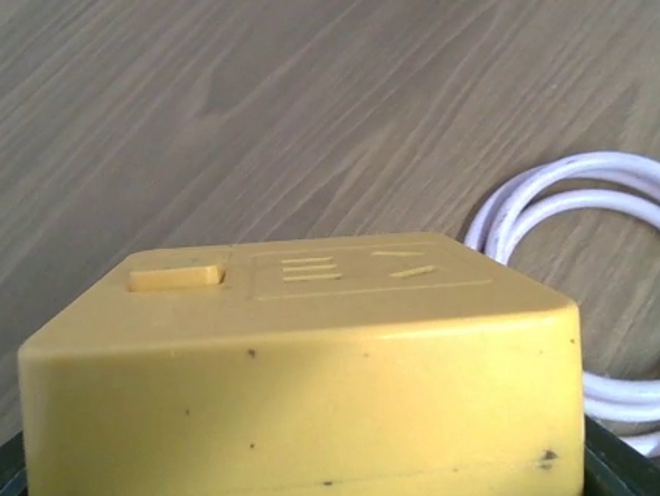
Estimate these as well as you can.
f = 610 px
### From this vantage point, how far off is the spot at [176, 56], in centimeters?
28.2 centimeters or so.

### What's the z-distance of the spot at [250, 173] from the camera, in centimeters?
The depth is 25.8 centimeters.

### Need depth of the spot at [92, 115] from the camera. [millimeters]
I'd say 275 millimeters.

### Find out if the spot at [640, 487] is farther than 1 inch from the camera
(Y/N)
Y

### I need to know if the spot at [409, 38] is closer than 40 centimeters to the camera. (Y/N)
Y

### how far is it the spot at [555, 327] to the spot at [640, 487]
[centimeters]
Around 1.9 centimeters.

